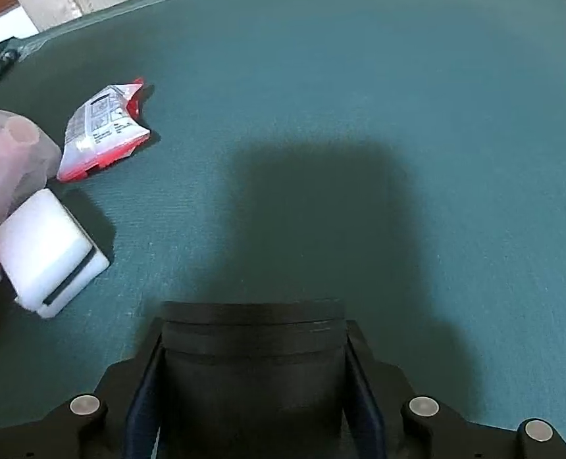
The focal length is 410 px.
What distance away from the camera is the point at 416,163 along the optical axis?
0.649 ft

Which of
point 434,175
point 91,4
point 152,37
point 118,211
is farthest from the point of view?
point 91,4

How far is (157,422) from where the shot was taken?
0.09 m

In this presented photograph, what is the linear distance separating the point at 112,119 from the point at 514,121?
0.24 m

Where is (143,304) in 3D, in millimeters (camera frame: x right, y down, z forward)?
(-63, 34, 175)

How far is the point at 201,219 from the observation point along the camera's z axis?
0.20m

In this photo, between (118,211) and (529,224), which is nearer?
(529,224)

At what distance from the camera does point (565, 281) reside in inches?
5.68

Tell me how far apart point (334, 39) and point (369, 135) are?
0.12 meters

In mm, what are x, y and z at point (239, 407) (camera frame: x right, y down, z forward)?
(-10, 42, 89)

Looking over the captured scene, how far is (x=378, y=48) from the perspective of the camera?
0.27 m

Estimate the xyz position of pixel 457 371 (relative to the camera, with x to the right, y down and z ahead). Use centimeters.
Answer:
(6.6, 5.3, 13.4)

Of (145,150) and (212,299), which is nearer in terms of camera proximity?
(212,299)

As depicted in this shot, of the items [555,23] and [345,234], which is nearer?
[345,234]

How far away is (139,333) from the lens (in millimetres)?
166

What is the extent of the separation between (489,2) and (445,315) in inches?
12.43

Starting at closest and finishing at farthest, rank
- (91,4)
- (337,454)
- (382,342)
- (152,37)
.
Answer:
1. (337,454)
2. (382,342)
3. (152,37)
4. (91,4)

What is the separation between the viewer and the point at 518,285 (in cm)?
14.9

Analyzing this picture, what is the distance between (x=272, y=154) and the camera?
8.61 inches

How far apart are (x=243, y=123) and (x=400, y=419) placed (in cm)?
20.0

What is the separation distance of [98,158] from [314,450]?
204 mm

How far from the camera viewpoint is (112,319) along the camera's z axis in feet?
0.56

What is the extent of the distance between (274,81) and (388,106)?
0.08 meters
